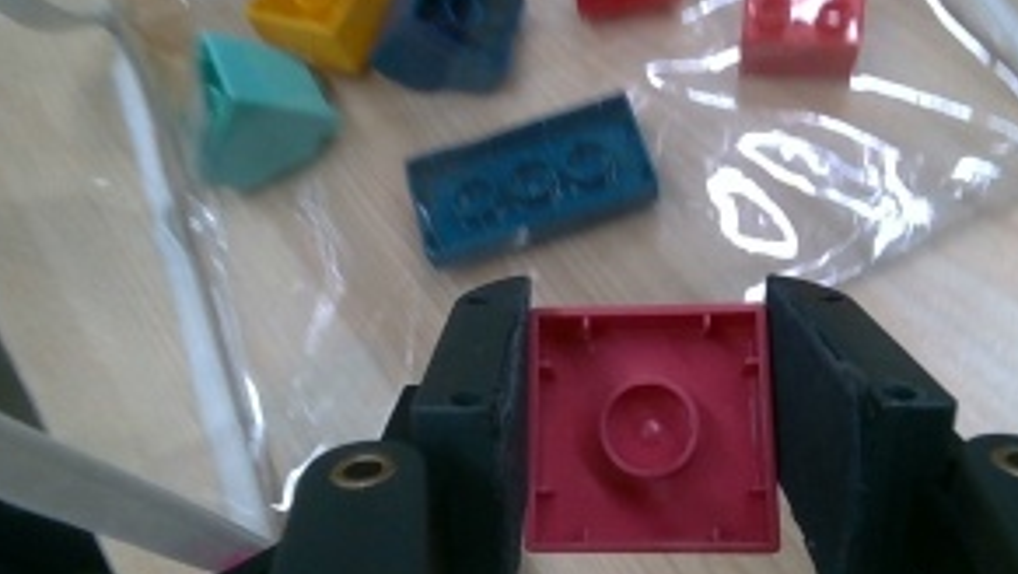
Suppose someone stood far beyond both objects, looking straight back toward the camera. Which would be farther from them, the red block at (648, 379) or the blue brick at (519, 187)?
the red block
With two side-by-side cameras at this spot, which would have the bigger pixel offset between views: the blue brick at (519, 187) or the red block at (648, 379)?
the red block
